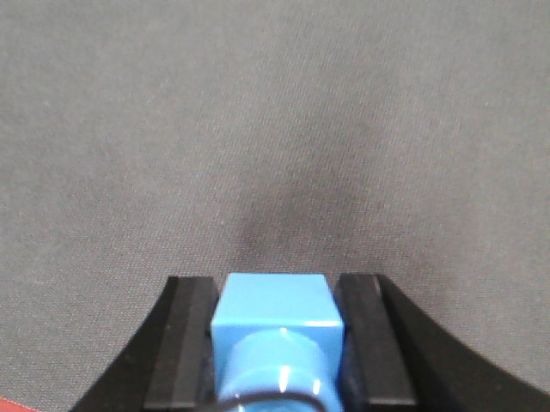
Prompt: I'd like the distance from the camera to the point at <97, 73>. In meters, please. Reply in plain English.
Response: It's 0.304 m away.

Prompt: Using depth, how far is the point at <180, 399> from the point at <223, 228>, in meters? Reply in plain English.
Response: Around 0.207 m, point to point.

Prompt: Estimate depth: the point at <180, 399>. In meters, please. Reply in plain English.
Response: 0.070 m.

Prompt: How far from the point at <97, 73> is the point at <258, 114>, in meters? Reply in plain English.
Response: Estimated: 0.118 m.

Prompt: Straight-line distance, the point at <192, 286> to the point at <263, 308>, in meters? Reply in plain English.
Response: Just about 0.020 m.

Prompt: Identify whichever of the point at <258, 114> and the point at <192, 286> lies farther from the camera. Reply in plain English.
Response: The point at <258, 114>, it's more distant.

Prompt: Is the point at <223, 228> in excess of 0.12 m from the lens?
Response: yes

